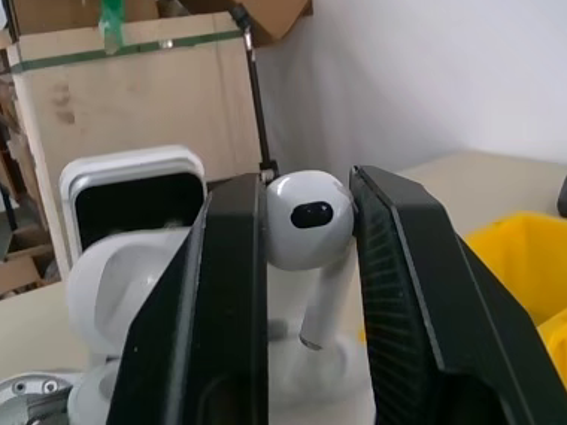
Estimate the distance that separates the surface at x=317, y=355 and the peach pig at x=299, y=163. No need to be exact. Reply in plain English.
I can't spot any peach pig.
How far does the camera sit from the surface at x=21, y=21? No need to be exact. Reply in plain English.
92 centimetres from the camera.
